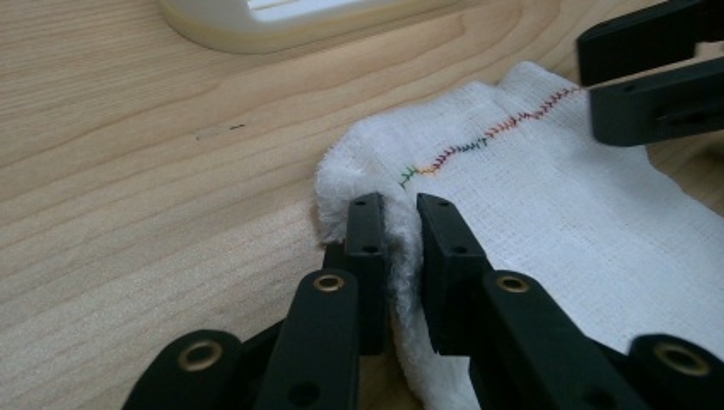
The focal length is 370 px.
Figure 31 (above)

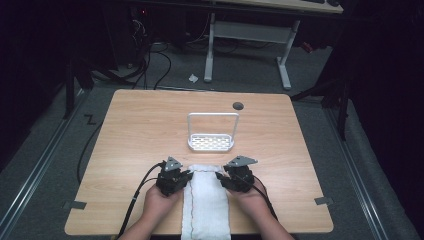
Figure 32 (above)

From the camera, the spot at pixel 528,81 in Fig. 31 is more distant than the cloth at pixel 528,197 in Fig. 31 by 4.0 cm.
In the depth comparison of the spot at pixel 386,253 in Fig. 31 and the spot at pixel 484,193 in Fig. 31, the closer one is the spot at pixel 386,253 in Fig. 31.
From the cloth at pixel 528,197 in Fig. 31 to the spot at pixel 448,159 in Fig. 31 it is 2.9 cm.
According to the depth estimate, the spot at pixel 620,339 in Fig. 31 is 9.9 cm from the camera.
